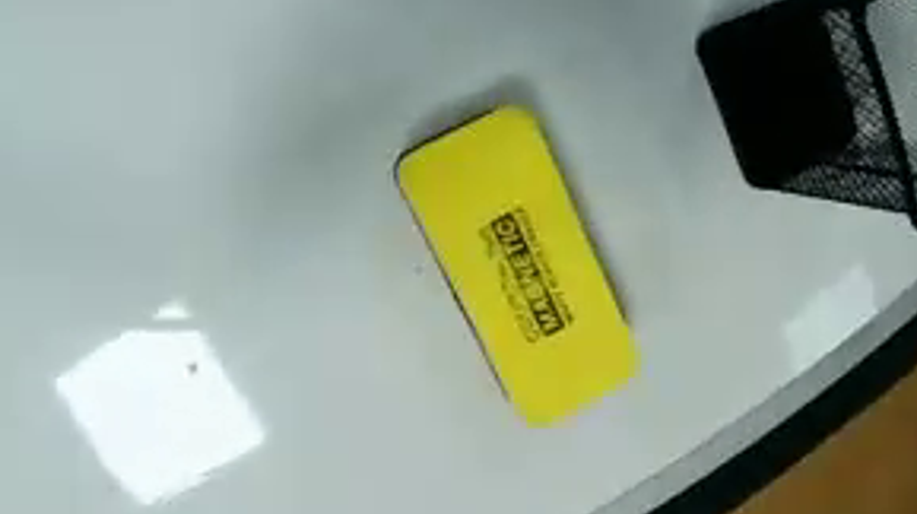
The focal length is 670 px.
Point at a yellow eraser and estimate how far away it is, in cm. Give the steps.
Location: (483, 188)
Endpoints: (456, 131), (590, 398)
Size in pixels = sqrt((590 - 456)**2 + (398 - 131)**2) = 299 px
Physical size ~ 10.6 cm
Depth = focal length * physical size / size in pixels = 670 * 10.6 / 299 = 23.8 cm
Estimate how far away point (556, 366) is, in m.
0.23
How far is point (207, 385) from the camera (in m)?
0.24
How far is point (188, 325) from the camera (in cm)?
23.4
